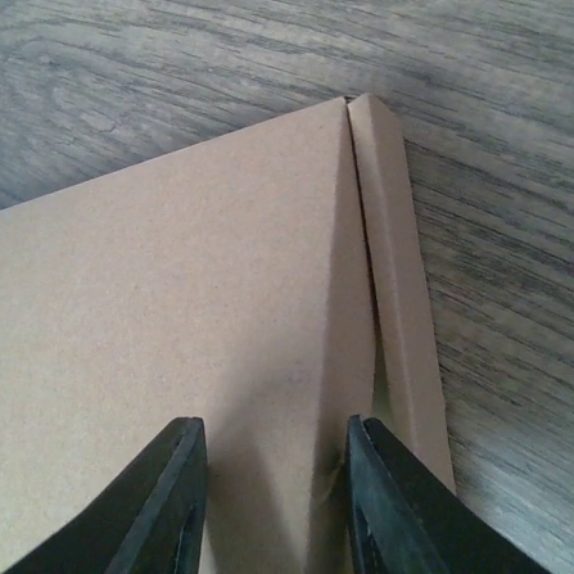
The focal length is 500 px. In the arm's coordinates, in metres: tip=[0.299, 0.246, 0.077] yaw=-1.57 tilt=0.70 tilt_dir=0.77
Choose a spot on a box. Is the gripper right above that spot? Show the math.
Box: pixel (141, 330)
Spot straight below the gripper: (275, 446)
Offset right in the picture ≈ -0.044 m
Offset up in the picture ≈ 0.019 m
Picture right, in the arm's axes = (cos(yaw), sin(yaw)) = (cos(-1.57), sin(-1.57)) = (0.001, -1.000)
Picture up, in the arm's axes = (-sin(yaw), cos(yaw)) = (1.000, 0.001)
Move = offset right · picture right + offset up · picture up = -0.044 · (0.001, -1.000) + 0.019 · (1.000, 0.001) = (0.019, 0.044) m
New position = tip + move = (0.299, 0.246) + (0.019, 0.044) = (0.318, 0.290) m
Length of the move = √(0.019² + 0.044²) = 0.048 m
Lined up (within 0.02 m)? 0.048 ≥ 0.02, so no
